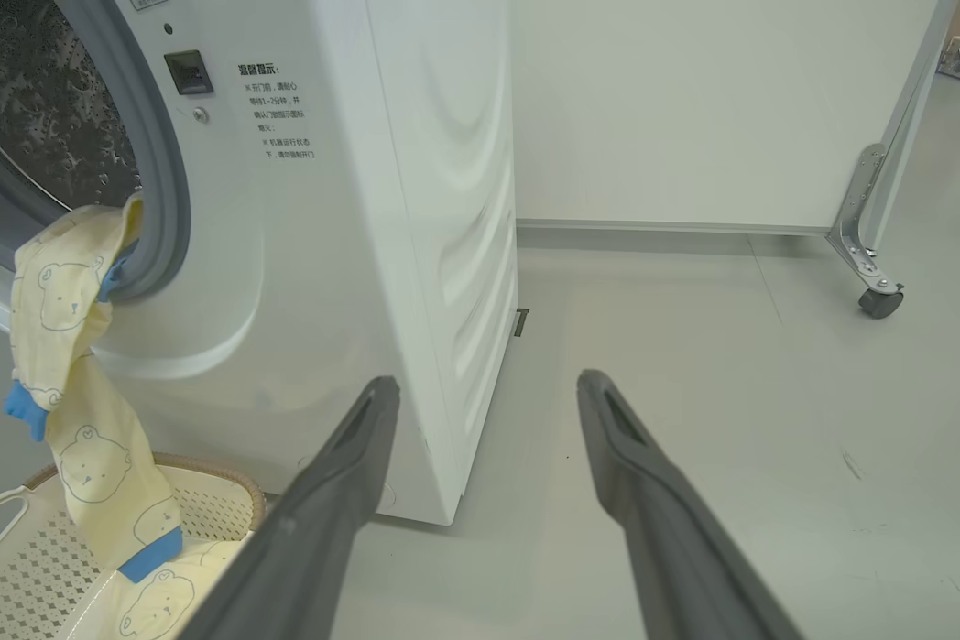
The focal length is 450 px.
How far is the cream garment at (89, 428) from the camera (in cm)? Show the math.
Actual size ≈ 32.8 cm
Edge pixels: (64, 216), (106, 567)
Size in pixels = √((106 − 64)² + (567 − 216)²) = 354 px
Depth = focal length × actual size ÷ size in pixels = 450 × 32.8 ÷ 354 = 41.7 cm
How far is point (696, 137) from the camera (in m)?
0.728
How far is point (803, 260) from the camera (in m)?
0.827
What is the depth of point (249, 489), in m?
0.408
